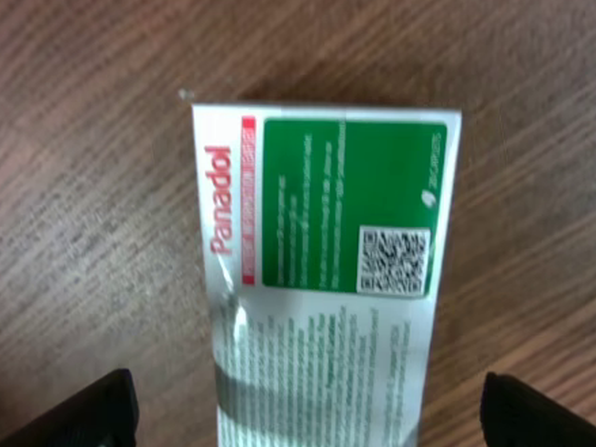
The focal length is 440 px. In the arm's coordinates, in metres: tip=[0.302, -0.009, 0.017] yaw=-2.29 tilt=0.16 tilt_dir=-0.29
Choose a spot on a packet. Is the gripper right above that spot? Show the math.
Packet: pixel (326, 180)
Going straight down, the gripper lands at: (320, 384)
Offset right in the image ≈ 0.002 m
Offset up in the image ≈ 0.045 m
Image right, in the arm's axes = (cos(yaw), sin(yaw)) = (cos(-2.29), sin(-2.29)) = (-0.659, -0.752)
Image up, in the arm's axes = (-sin(yaw), cos(yaw)) = (0.752, -0.659)
Move = offset right * image right + offset up * image up = 0.002 * (-0.659, -0.752) + 0.045 * (0.752, -0.659) = (0.033, -0.031) m
Goal = tip + move = (0.302, -0.009) + (0.033, -0.031) = (0.335, -0.040) m
Distance to move = sqrt(0.033^2 + (-0.031)^2) = 0.045 m
Lined up (within 0.02 m)? 0.045 >= 0.02, so no
